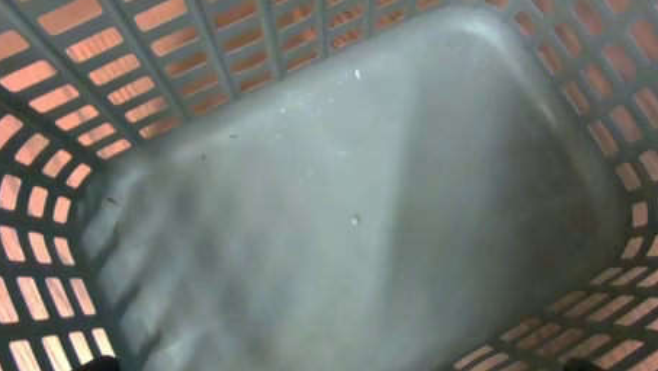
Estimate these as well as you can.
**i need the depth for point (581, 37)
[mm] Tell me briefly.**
291 mm, roughly.

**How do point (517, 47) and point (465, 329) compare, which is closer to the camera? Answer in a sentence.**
It's point (465, 329).

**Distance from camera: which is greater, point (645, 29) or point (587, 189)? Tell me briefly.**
Farther: point (587, 189)

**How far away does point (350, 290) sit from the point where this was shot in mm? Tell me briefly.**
Depth: 293 mm.

